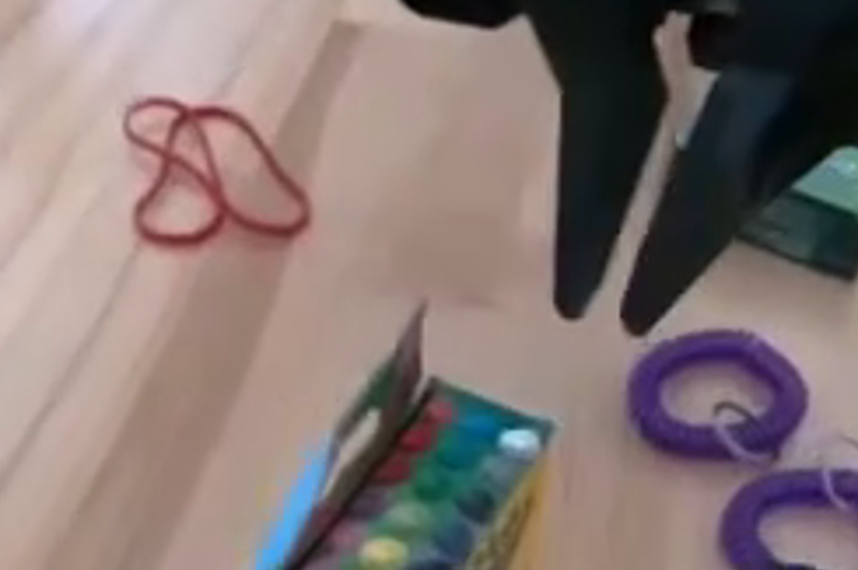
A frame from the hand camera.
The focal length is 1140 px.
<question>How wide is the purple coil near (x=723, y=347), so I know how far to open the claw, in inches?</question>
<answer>around 2.1 in</answer>
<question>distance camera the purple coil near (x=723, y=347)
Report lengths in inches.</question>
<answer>around 13.8 in</answer>
